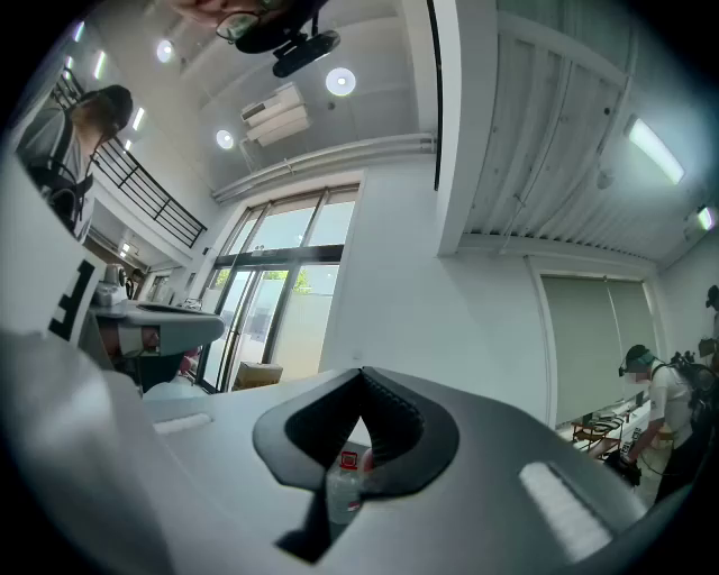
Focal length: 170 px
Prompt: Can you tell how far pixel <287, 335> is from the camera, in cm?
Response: 219.8 centimeters

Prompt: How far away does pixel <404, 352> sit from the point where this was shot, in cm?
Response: 146.8 centimeters

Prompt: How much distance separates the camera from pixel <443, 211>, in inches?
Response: 54.6 inches

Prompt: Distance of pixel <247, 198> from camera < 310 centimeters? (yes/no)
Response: no

